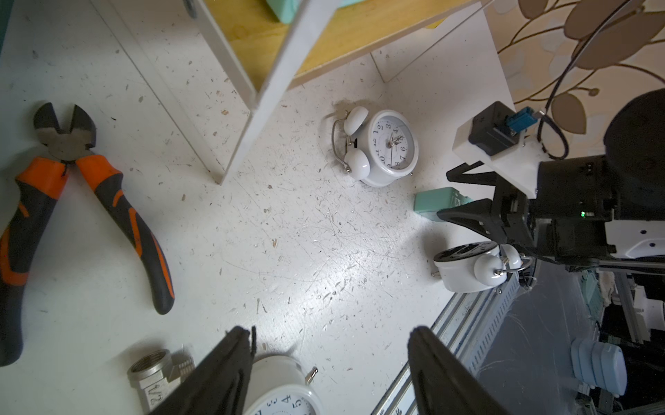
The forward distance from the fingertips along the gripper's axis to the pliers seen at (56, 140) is 10cm.
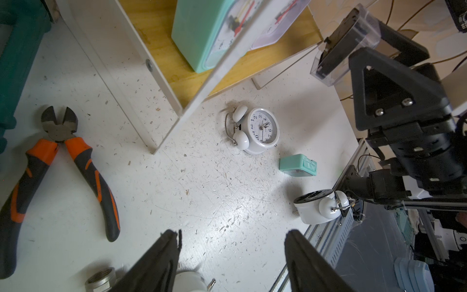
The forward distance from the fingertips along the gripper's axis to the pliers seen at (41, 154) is 8cm.
